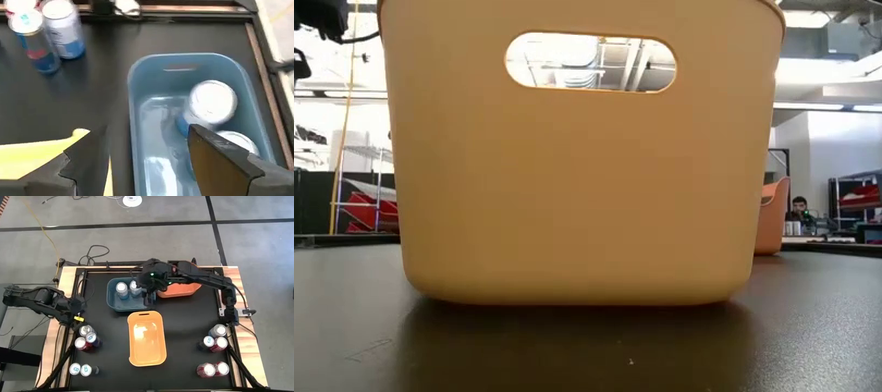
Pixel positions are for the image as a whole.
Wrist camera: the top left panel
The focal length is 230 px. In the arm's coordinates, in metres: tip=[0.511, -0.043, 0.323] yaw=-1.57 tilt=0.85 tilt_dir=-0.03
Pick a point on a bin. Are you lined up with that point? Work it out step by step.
Bin: at (179, 80)
Going straight down, the gripper lands at: (127, 193)
Error right in the picture ≈ 0.096 m
Error up in the picture ≈ 0.191 m
Picture right, in the arm's axes = (cos(yaw), sin(yaw)) = (cos(-1.57), sin(-1.57)) = (0.001, -1.000)
Picture up, in the arm's axes = (-sin(yaw), cos(yaw)) = (1.000, 0.001)
Move = error right × picture right + error up × picture up = 0.096 × (0.001, -1.000) + 0.191 × (1.000, 0.001) = (0.191, -0.096) m
New position = tip + move = (0.511, -0.043) + (0.191, -0.096) = (0.702, -0.139) m
Length of the move = √(0.191² + (-0.096)²) = 0.214 m
Lined up (within 0.02 m)? 0.214 ≥ 0.02, so no
